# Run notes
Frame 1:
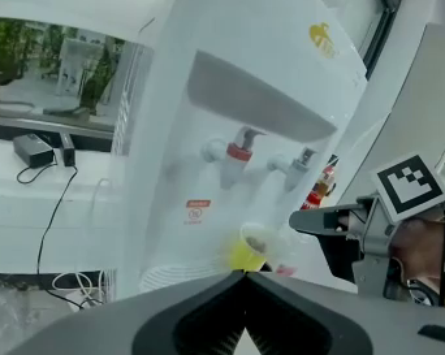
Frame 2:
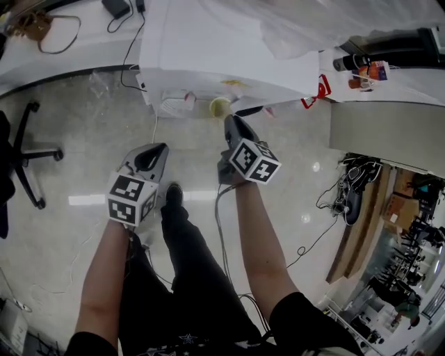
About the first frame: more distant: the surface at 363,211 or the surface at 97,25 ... the surface at 97,25
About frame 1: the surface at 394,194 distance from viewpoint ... 6 inches
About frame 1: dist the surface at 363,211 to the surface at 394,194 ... 2 inches
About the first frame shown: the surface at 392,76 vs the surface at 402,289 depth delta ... 34 inches
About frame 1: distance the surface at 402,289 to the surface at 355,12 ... 61 inches
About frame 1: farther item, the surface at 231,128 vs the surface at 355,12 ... the surface at 355,12
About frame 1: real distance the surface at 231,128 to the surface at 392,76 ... 61 inches
